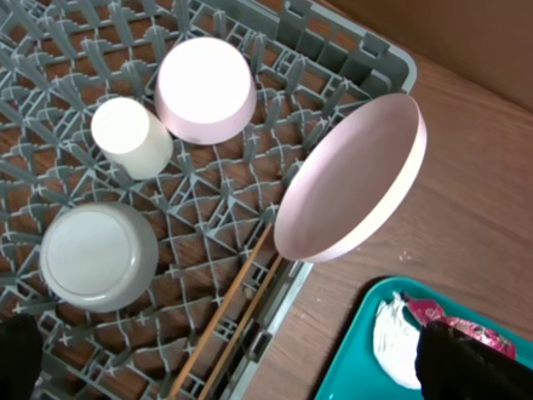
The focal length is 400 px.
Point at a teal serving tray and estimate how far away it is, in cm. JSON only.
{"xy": [357, 390], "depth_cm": 45.0}
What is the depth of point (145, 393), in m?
0.433
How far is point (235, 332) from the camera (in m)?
0.440
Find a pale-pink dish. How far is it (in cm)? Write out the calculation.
Location: (204, 91)
Opposite edges: (205, 38), (205, 143)
Apparent span = 143 - 38 = 105 px
Real span: about 11.2 cm
Depth = focal length * real span / apparent span = 400 * 11.2 / 105 = 42.7 cm
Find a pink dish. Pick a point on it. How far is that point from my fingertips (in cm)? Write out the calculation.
Where the fingertips would meet: at (227, 336), depth: about 9.5 cm
Pink dish: at (353, 182), depth: about 38.7 cm
Forward = object depth - fingertip depth = 38.7 - 9.5 = 29.2 cm
Right of the fingertips: about 12.0 cm
Down from the fingertips: about -4.8 cm
Distance = sqrt(forward^2 + right^2 + down^2) = sqrt(29.2^2 + 12.0^2 + (-4.8)^2) = 31.9 cm
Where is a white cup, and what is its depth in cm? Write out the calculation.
Location: (99, 243)
Opposite edges: (40, 257), (156, 257)
Apparent span = 156 - 40 = 116 px
Real span: about 11.1 cm
Depth = focal length * real span / apparent span = 400 * 11.1 / 116 = 38.3 cm
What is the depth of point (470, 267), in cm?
48.2
